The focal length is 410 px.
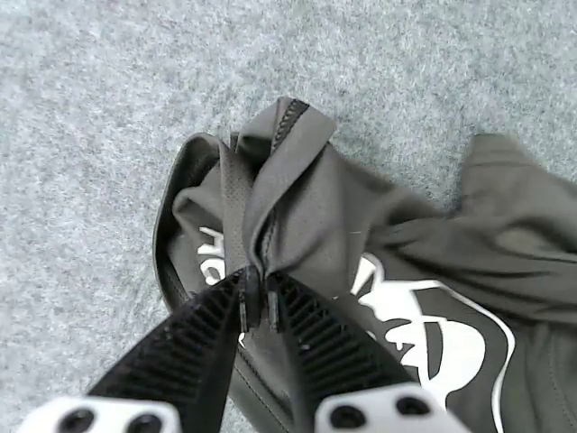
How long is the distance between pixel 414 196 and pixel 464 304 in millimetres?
59

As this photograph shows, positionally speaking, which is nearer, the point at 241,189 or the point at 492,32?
the point at 241,189

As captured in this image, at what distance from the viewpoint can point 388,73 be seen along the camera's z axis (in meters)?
0.215

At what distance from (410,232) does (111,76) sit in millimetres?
165

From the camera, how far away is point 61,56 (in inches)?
7.90

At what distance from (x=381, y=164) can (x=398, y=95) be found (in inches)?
1.47

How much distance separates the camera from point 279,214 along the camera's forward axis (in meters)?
0.149

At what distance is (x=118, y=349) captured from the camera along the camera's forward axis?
0.689ft

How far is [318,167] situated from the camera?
6.07 inches

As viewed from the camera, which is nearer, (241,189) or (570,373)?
(241,189)

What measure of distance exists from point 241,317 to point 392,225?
0.106 m

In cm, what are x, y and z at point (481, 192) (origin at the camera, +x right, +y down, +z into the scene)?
(10.1, -1.0, 20.4)

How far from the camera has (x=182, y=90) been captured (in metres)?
0.206

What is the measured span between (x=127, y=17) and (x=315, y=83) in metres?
0.098

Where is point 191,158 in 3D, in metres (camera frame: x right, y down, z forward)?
(-0.042, -0.026, 0.198)

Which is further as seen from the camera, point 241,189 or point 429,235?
point 429,235

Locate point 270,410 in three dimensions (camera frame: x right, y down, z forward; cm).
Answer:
(-0.4, 9.3, 19.3)

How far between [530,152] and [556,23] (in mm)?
72

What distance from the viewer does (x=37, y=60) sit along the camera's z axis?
0.200 m

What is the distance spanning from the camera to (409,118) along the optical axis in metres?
0.217

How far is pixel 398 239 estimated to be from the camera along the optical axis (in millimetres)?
198
